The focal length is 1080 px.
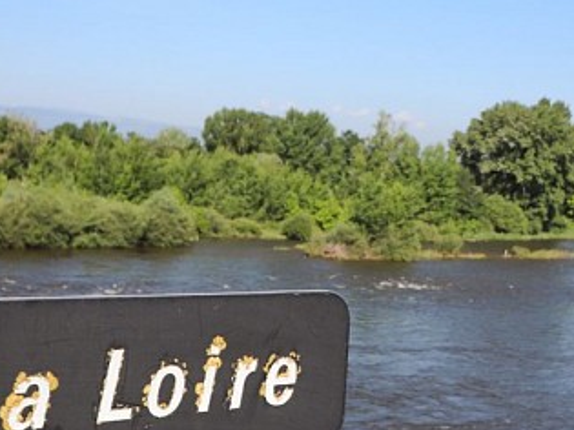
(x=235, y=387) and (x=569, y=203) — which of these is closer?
(x=235, y=387)

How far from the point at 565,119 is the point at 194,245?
39.3m

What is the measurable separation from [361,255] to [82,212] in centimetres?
1230

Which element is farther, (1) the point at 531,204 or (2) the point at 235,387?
(1) the point at 531,204

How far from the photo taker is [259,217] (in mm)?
57584

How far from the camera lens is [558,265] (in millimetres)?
49250

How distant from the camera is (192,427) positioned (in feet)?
5.60

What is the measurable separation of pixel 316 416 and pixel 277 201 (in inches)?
2231

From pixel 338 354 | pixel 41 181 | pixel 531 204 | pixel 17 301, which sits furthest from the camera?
pixel 531 204

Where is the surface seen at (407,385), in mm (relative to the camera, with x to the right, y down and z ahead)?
(2323, 3290, 20738)

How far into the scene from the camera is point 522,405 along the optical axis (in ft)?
64.9

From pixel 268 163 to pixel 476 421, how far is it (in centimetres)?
5243

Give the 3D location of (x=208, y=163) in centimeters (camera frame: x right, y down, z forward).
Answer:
(-439, -290, 6038)

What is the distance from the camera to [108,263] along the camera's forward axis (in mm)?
39416

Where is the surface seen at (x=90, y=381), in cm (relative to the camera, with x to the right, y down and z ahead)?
(-29, 25, 160)

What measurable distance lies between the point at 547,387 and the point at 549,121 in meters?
57.7

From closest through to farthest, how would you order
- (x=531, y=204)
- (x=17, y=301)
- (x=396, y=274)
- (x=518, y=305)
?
(x=17, y=301) < (x=518, y=305) < (x=396, y=274) < (x=531, y=204)

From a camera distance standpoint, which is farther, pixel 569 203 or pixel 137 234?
pixel 569 203

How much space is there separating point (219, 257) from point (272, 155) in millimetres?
31361

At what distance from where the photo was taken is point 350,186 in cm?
6541

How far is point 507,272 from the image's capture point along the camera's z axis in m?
44.9

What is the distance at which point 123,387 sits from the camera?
1630mm

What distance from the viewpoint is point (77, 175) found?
55.6 meters
